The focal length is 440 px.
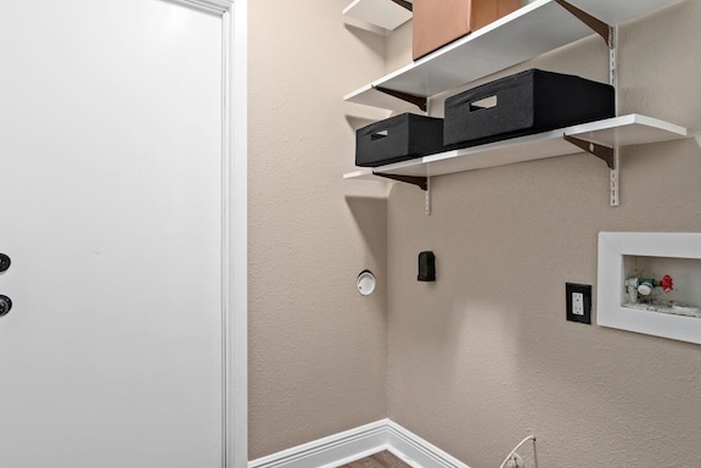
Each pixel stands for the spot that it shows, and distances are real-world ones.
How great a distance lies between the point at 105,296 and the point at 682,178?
185 cm

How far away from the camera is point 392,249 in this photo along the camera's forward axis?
2.21m

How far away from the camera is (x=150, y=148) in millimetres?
1681

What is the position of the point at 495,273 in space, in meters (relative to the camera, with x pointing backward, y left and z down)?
(-1.67, -0.55, 0.15)

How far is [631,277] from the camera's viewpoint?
4.20 feet

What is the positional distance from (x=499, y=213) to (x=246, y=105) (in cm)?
110

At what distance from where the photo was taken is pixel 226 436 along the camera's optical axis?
1814mm

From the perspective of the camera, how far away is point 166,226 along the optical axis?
171 cm

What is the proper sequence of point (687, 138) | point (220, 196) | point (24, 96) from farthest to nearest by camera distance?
point (220, 196) > point (24, 96) > point (687, 138)

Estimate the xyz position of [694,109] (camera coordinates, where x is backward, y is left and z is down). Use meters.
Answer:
(-1.15, -0.90, -0.32)

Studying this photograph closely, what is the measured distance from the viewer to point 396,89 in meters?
1.89

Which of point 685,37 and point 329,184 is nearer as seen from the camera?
point 685,37

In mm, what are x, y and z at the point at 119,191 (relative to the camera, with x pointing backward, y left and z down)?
(-1622, 844, -153)

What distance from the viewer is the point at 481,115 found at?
49.1 inches

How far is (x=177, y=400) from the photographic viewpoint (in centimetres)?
173

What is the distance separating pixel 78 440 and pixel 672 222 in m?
2.01

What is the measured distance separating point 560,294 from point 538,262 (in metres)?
0.13

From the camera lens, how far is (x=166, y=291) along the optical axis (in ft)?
5.60

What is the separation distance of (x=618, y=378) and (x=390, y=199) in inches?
49.3

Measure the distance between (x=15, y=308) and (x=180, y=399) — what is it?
2.15 feet

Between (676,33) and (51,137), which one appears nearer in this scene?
(676,33)

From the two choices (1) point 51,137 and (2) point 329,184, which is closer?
(1) point 51,137

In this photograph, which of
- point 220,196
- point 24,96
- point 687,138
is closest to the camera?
point 687,138
